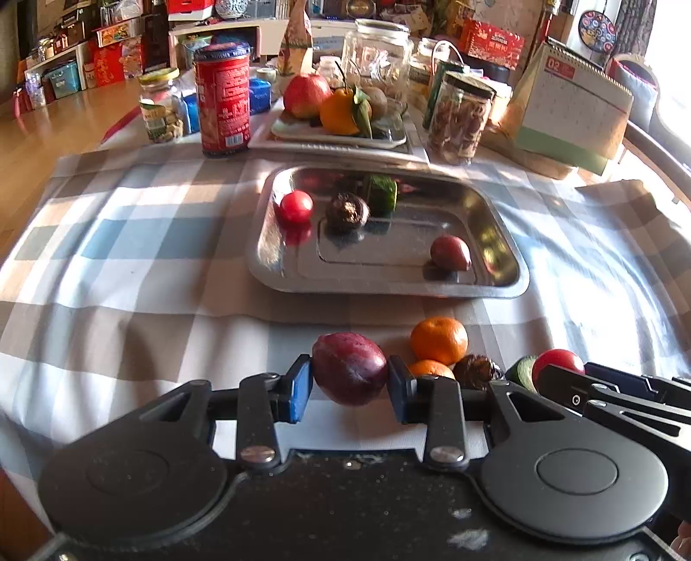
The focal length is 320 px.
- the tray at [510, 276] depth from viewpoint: 0.278m
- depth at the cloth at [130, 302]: 0.231m
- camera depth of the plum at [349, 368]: 0.129m
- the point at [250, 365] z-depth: 0.215m
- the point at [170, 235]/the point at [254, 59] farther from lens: The point at [254, 59]
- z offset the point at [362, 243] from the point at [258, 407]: 0.235m
